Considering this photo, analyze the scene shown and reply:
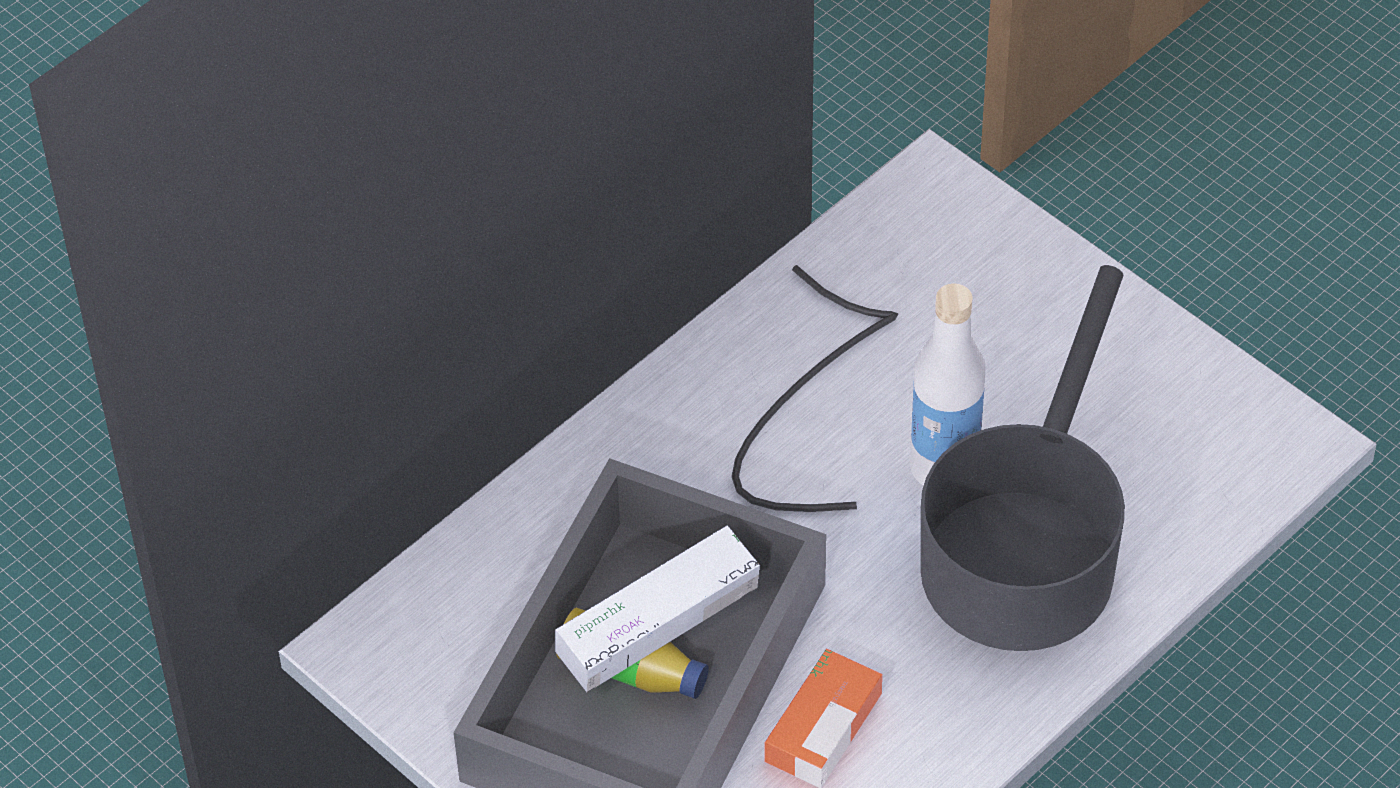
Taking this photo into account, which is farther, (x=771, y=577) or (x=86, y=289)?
(x=771, y=577)

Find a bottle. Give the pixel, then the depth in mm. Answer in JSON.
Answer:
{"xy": [946, 382], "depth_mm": 3225}

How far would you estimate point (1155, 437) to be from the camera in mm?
3373

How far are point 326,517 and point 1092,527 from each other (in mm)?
706

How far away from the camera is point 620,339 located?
12.241 feet

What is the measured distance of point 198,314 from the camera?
3167 mm

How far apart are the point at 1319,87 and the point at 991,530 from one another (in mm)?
1489

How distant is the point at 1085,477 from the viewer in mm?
3277

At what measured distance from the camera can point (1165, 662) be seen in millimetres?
4130

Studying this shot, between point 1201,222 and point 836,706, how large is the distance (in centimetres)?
148.6

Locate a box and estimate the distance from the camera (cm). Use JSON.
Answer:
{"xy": [823, 718], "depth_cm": 316.4}

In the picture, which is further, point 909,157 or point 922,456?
point 909,157

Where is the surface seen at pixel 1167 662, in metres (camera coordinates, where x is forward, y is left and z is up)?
(4.130, -0.501, -0.288)

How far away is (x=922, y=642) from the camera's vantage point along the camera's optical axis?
10.649ft

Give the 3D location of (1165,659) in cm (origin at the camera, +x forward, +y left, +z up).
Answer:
(413.3, -49.9, -28.5)

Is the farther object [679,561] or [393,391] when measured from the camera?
[393,391]

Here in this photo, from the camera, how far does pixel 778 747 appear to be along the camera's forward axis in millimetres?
3147

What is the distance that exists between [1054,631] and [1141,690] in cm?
91.2

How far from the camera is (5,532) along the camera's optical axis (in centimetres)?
425.8
